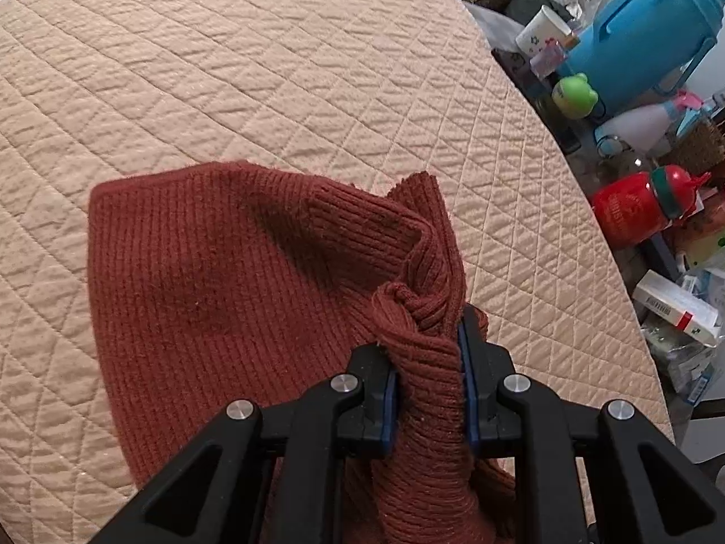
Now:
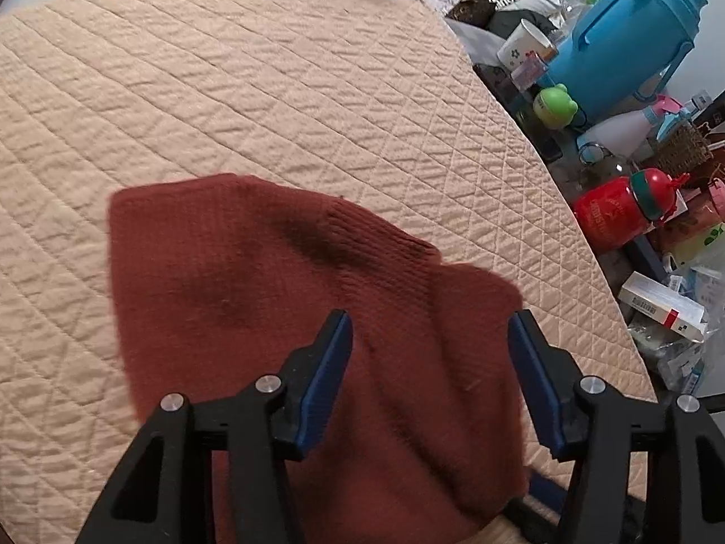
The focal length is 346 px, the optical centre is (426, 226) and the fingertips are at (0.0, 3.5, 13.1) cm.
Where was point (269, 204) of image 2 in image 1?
[251, 194]
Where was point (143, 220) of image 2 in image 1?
[120, 215]
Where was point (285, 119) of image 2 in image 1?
[293, 99]
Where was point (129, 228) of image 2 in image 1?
[105, 224]
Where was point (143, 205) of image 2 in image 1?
[121, 198]
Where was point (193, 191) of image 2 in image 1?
[171, 182]
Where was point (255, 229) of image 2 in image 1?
[235, 223]
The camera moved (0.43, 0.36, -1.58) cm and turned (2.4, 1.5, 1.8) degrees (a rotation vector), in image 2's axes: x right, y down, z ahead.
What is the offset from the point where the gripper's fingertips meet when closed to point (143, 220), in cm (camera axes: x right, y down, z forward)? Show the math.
Match in image 1: (120, 215)
Lens distortion: too large to triangulate
Depth ≈ 11.7 cm
Right of the camera ≈ -12.7 cm
Down from the camera ≈ -0.3 cm
Offset = (right, down, depth) − fingertips = (-12.7, -0.3, 11.7) − (0.0, 3.5, 13.1) = (-12.7, -3.8, -1.4) cm
Between the fingers? no
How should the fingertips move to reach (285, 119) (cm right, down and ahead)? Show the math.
Match in image 1: (293, 99)
Lens distortion: too large to triangulate
Depth ≈ 22.7 cm
Right of the camera ≈ -10.2 cm
Down from the camera ≈ -7.8 cm
Offset = (right, down, depth) − fingertips = (-10.2, -7.8, 22.7) − (0.0, 3.5, 13.1) = (-10.2, -11.3, 9.6) cm
Between the fingers? no
